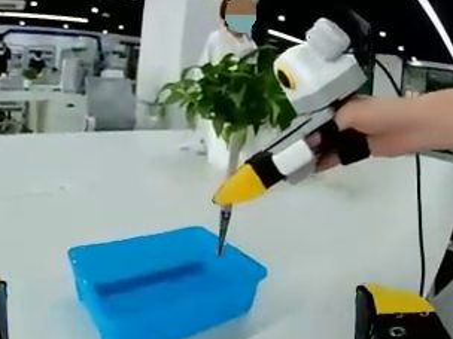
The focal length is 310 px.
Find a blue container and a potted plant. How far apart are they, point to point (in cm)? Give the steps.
Blue container: at (152, 290), depth ~ 31.3 cm
Potted plant: at (234, 92), depth ~ 72.8 cm
Difference across the image ~ 31.0 cm
Depth difference = 72.8 - 31.3 = 41.5 cm
Total distance = sqrt(difference across the image**2 + depth difference**2) = sqrt(31.0**2 + 41.5**2) = 51.8 cm
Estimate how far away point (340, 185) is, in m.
0.76
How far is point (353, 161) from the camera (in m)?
0.28
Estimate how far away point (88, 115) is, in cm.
256.4
